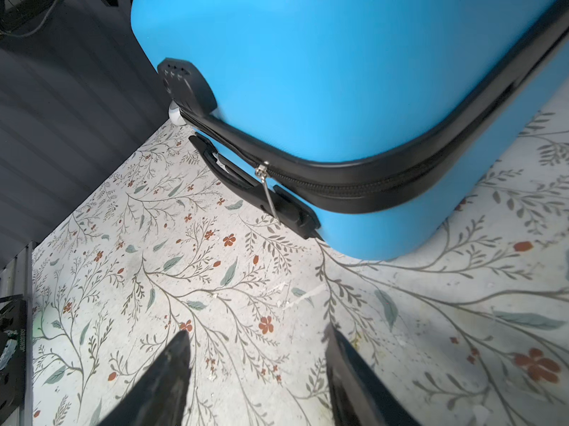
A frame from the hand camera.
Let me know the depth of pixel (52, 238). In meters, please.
0.466 metres
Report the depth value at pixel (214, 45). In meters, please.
0.107 metres
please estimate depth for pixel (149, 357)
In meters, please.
0.227 metres
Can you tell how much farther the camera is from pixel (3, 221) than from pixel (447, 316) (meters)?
0.293 metres
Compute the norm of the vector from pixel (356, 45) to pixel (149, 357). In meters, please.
0.284 metres
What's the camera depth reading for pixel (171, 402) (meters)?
0.074 metres
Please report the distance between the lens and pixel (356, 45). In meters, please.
0.073 metres
